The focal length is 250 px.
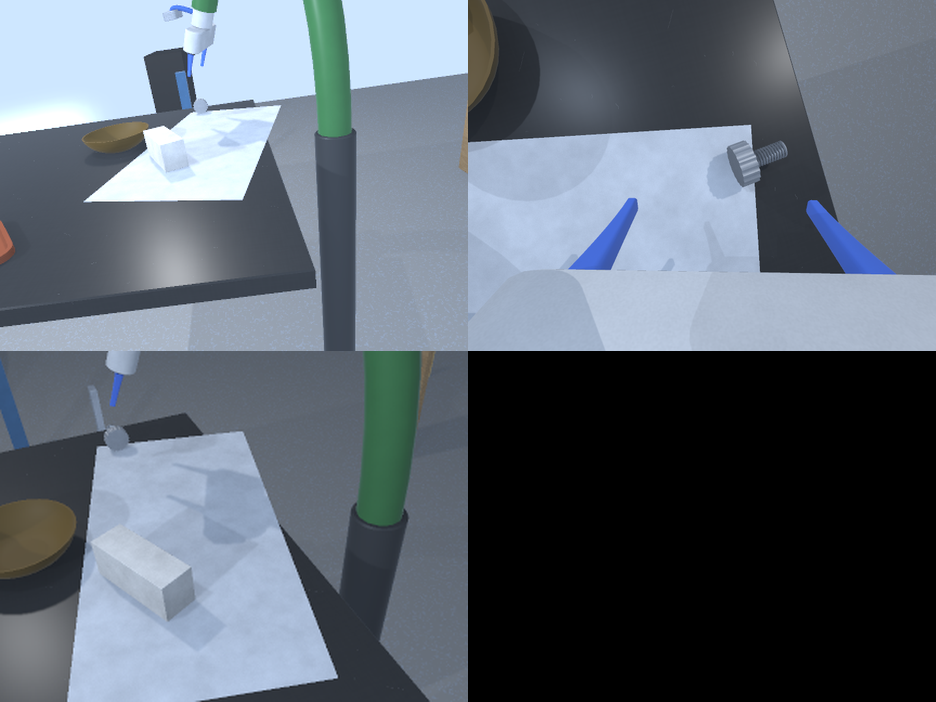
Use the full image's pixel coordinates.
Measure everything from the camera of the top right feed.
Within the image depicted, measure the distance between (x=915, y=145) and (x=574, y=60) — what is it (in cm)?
165.6

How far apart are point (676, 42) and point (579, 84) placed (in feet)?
0.39

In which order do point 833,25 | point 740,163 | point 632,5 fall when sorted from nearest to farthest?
point 740,163 < point 632,5 < point 833,25

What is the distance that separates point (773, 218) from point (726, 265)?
0.08 m

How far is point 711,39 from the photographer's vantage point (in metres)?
0.29

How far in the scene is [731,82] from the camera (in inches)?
11.59

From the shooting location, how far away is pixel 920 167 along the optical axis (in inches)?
52.88

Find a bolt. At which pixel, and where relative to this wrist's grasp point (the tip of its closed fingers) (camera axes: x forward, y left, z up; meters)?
(748,162), offset (0.101, -0.035, 0.031)

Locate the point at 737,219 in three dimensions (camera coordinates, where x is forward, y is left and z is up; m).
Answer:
(0.304, -0.043, -0.054)

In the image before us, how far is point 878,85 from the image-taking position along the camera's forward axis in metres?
1.29

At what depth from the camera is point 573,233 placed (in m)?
0.28

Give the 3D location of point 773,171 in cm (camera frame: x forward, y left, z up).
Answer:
(30.5, -8.7, 0.5)

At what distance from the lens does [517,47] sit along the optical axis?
26.9 centimetres

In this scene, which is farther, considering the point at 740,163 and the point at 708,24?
the point at 708,24

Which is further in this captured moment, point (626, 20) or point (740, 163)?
point (626, 20)

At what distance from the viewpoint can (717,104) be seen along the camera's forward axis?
0.29m

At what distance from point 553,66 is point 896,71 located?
5.276 feet

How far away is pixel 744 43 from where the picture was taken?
0.963ft
